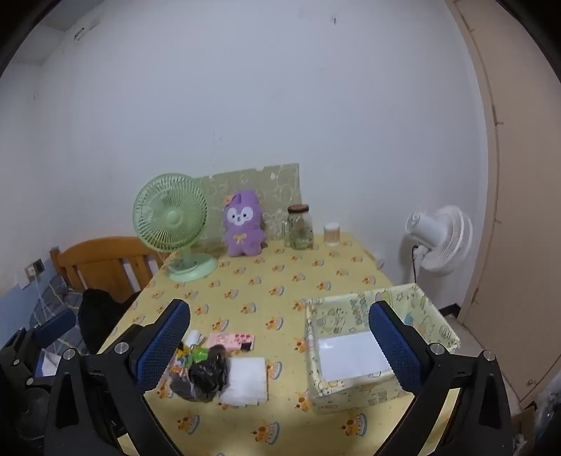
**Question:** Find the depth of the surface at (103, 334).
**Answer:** 0.615 meters

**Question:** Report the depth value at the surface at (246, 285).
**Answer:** 0.558 meters

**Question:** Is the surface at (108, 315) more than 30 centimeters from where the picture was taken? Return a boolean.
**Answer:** true

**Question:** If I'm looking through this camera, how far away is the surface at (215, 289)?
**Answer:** 0.554 meters

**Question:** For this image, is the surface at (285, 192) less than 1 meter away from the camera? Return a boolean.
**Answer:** true

